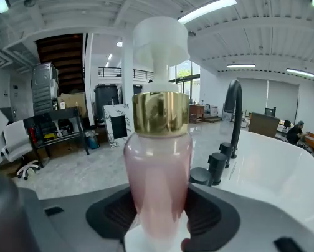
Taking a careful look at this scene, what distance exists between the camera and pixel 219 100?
5290mm

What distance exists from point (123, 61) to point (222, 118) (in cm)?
566.7

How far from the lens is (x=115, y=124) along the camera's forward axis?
1.753 metres

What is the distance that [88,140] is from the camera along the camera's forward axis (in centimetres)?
170.5

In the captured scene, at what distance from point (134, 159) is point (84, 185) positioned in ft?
4.322

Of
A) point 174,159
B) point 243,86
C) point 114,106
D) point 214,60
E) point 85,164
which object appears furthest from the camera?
point 243,86

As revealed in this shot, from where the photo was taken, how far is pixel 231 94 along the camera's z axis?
178 mm

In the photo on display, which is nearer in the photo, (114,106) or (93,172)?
(93,172)

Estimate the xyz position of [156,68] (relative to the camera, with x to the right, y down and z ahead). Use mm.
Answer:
(-1, -48, 75)

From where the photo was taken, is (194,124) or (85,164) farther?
(194,124)

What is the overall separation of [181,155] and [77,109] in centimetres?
185.1

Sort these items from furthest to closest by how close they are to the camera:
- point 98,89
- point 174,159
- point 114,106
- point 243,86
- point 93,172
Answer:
point 243,86 → point 98,89 → point 114,106 → point 93,172 → point 174,159

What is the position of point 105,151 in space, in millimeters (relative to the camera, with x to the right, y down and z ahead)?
(-992, 461, 1644)

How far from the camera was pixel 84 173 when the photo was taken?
101.9 centimetres

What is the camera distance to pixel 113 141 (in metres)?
1.761

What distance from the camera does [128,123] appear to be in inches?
75.28

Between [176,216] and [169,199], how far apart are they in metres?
0.026

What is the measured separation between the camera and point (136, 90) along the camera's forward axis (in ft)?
8.838

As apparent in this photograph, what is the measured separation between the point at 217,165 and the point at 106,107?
71.40 inches

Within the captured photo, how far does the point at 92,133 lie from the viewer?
1691 millimetres

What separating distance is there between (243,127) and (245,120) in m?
0.529

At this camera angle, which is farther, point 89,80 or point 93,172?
point 89,80

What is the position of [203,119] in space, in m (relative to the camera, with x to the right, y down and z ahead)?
(2.280, -0.331, 4.349)
